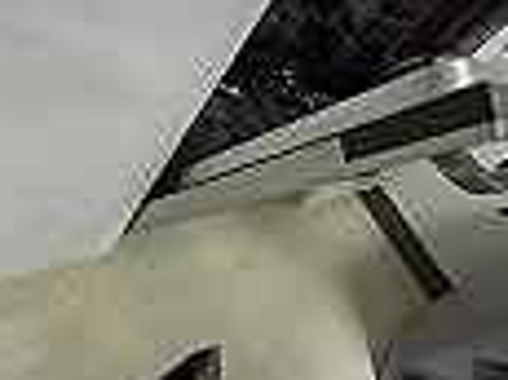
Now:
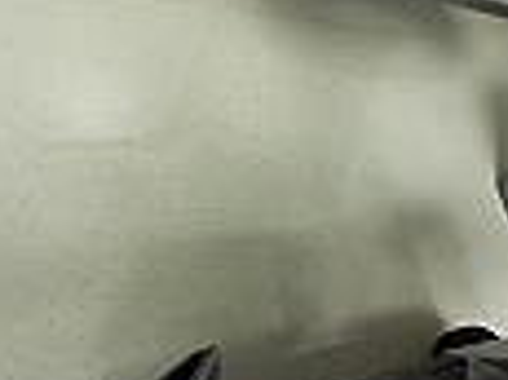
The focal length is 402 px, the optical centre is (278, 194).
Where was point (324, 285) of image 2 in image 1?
out of view
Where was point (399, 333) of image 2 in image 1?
out of view
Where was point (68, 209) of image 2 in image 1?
out of view
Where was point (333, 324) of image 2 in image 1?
out of view
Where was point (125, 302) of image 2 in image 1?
out of view
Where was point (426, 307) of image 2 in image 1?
out of view
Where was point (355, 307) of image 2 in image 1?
out of view
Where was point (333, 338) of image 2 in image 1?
out of view
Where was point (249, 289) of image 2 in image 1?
out of view
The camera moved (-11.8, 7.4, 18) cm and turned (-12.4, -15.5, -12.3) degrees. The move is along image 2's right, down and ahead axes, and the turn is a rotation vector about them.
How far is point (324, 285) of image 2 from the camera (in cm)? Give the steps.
Match in image 1: out of view, so can't triangulate
Depth ~ 71.8 cm
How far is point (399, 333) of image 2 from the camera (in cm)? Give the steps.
Match in image 1: out of view, so can't triangulate
Depth ~ 76.0 cm
